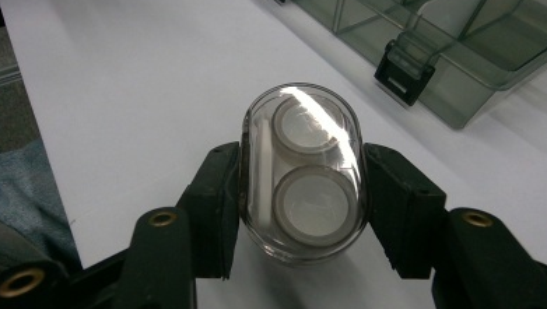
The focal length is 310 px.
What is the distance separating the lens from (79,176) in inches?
5.38

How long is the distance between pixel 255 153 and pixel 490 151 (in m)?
0.129

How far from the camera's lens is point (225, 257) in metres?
0.075

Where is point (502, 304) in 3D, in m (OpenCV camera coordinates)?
(0.034, 0.022, 0.045)

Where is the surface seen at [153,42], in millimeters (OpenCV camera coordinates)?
(-76, -70, 190)

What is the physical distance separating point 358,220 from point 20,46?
223 millimetres

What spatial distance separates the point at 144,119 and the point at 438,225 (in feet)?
0.456

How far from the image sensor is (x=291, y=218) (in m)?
0.078

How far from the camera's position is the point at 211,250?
72 millimetres

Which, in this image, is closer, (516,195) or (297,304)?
(297,304)

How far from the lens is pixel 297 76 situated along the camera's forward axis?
175 millimetres

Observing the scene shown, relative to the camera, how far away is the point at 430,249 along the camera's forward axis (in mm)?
73

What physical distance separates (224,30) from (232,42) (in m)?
0.015

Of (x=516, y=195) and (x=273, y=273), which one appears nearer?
(x=273, y=273)

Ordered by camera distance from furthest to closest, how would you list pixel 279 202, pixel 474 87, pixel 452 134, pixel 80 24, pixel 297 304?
pixel 80 24, pixel 452 134, pixel 474 87, pixel 297 304, pixel 279 202

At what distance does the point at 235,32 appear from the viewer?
19.7 centimetres

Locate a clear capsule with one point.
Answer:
(302,174)

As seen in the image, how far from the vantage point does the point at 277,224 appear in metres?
0.078
